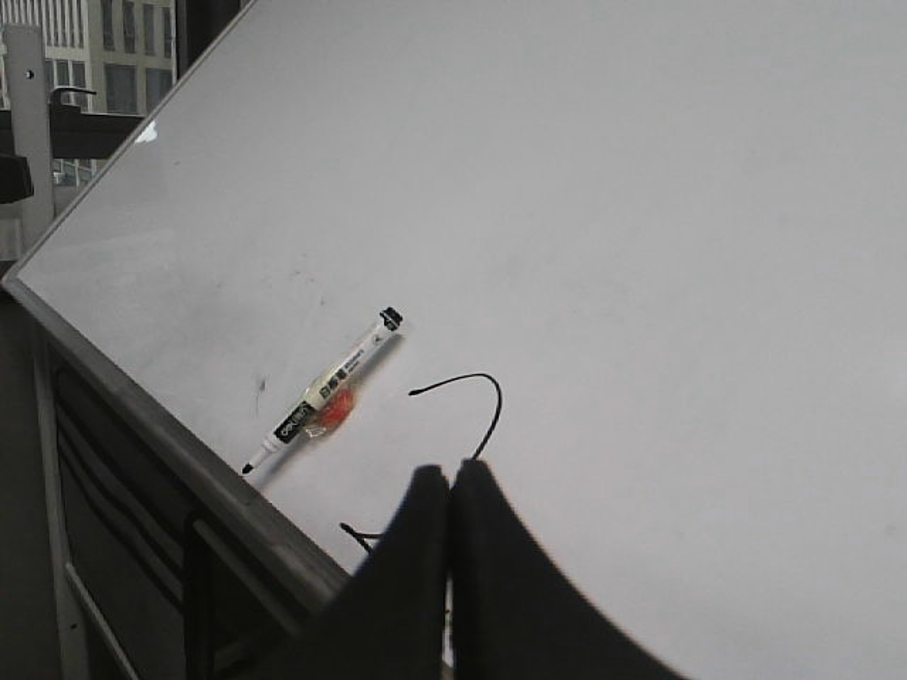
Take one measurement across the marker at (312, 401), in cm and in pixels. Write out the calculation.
Real size ≈ 13.8 cm
Endpoints: (245, 474), (395, 312)
Apparent size = √((395 - 245)² + (474 - 312)²) = 221 px
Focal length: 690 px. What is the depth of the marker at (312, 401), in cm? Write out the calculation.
Depth = focal length × real size / apparent size = 690 × 13.8 / 221 = 43.1 cm
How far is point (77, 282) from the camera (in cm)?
74.5
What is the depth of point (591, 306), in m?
0.39
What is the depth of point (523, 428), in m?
0.37
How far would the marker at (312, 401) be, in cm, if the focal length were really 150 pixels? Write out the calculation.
Depth = focal length × real size / apparent size = 150 × 13.8 / 221 = 9.4 cm
